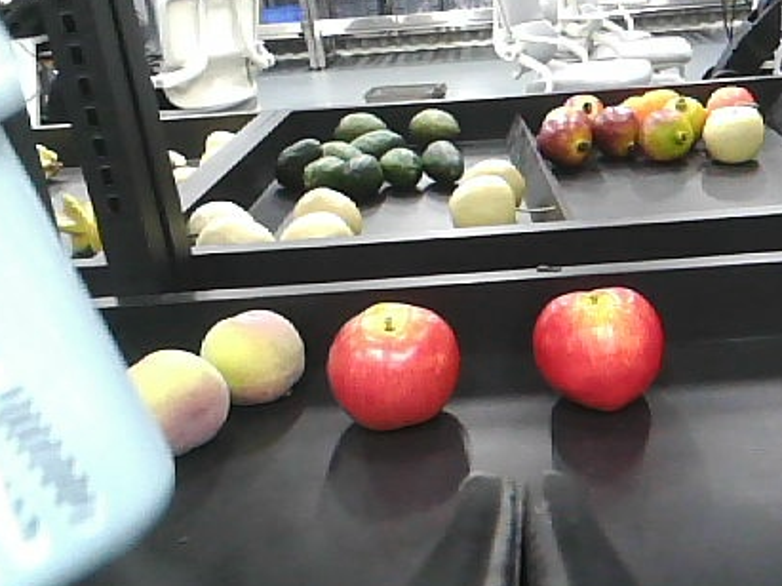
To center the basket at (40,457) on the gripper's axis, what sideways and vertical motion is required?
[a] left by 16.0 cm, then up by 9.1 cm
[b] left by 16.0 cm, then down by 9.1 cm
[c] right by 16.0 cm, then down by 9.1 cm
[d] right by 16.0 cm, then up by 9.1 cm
b
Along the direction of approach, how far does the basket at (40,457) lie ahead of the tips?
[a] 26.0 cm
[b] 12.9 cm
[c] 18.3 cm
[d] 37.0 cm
c
